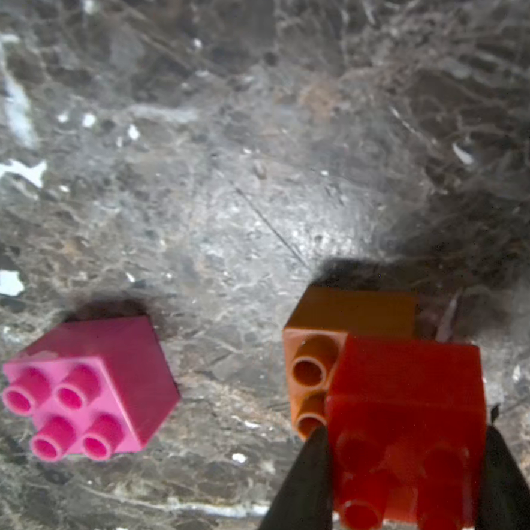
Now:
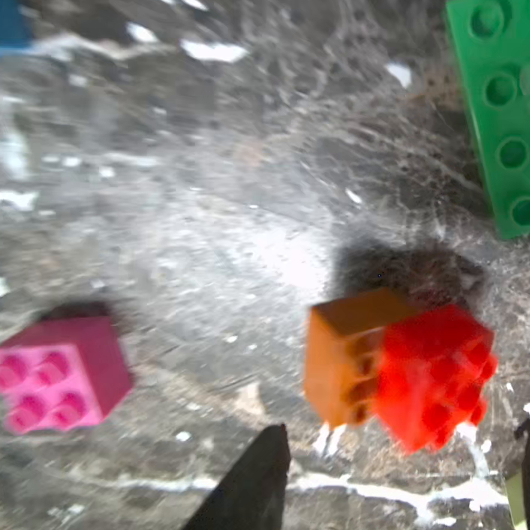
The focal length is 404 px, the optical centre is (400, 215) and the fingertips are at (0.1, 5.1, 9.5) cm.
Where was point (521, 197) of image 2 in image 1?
out of view
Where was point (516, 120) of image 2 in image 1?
out of view
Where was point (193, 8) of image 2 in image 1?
out of view
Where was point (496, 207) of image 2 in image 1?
out of view
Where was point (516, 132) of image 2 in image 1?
out of view
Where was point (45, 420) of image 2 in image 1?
[77, 447]
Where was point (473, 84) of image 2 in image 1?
out of view
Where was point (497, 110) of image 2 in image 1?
out of view
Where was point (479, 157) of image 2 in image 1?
out of view
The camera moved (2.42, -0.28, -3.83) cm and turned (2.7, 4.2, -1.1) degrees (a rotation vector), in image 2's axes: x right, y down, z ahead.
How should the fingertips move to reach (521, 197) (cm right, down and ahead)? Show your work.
Same point in image 1: out of view, so can't triangulate
Depth by eye ≈ 11.3 cm
Right of the camera = (x - centre x) × depth / focal length = (521 - 400) × 11.3 / 404 = 3.4 cm
Down from the camera = (y - centre y) × depth / focal length = (197 - 215) × 11.3 / 404 = -0.5 cm
From the fingertips = (right, down, depth) - fingertips = (3.4, -0.5, 11.3) - (0.1, 5.1, 9.5) = (3.3, -5.6, 1.8) cm
If I closed now, would that point be between the fingertips? no
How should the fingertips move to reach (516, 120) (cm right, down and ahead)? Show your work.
Same point in image 1: out of view, so can't triangulate
Depth by eye ≈ 11.1 cm
Right of the camera ≈ 3.2 cm
Down from the camera ≈ -2.4 cm
From the fingertips = (right, down, depth) - fingertips = (3.2, -2.4, 11.1) - (0.1, 5.1, 9.5) = (3.1, -7.5, 1.6) cm
If I closed now, would that point be between the fingertips? no
